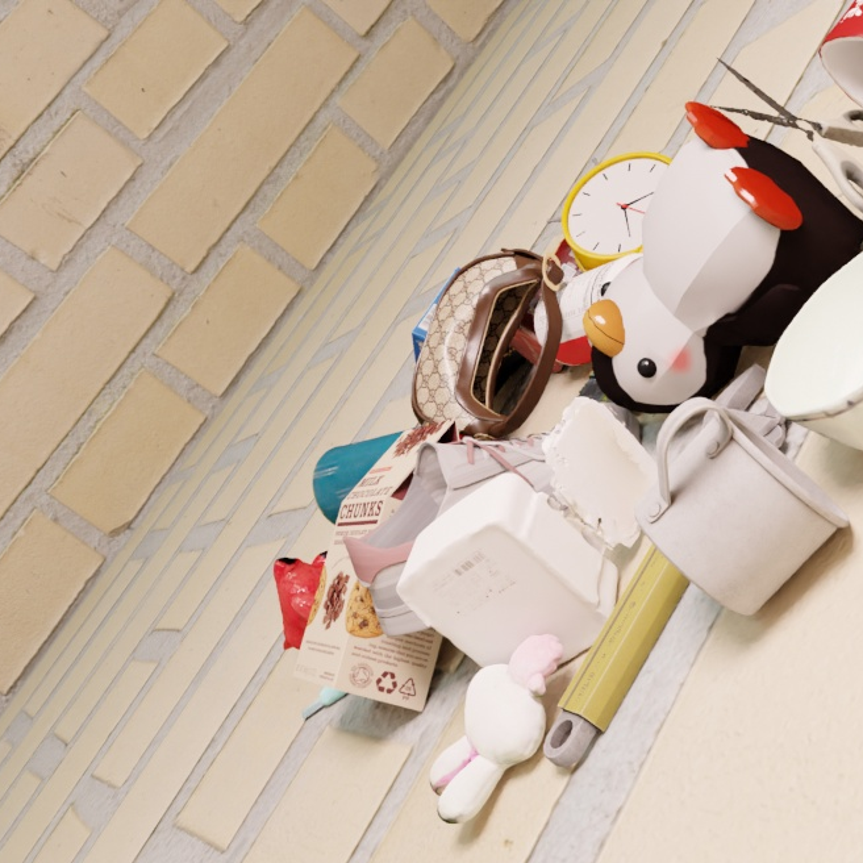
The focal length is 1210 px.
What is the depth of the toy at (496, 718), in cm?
70.0
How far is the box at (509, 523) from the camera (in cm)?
74.0
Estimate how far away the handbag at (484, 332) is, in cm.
98.0
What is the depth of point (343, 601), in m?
0.858
